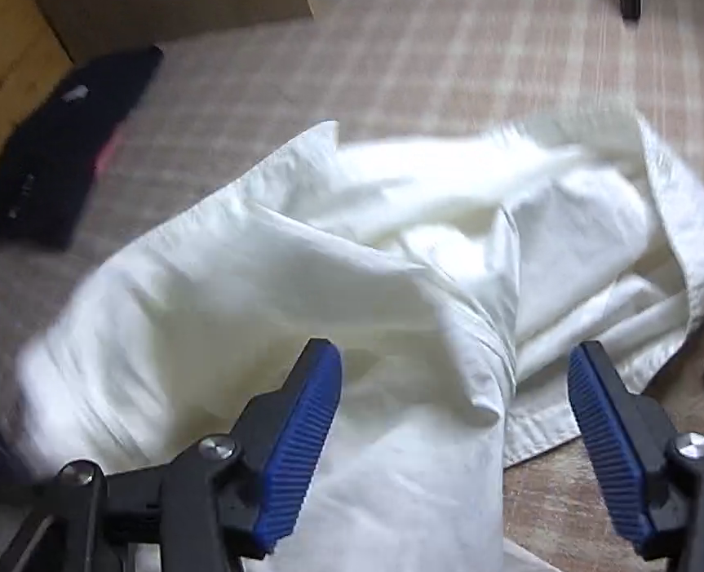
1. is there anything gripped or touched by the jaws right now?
maybe touching white cloth
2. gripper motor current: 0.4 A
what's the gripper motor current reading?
the gripper motor current is 0.4 A.
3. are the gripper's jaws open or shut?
open
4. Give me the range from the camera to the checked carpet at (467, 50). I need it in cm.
36.8 centimeters
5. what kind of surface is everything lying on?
it's all on a brownish surface with a checked pattern.
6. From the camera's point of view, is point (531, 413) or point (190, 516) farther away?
Point (531, 413)
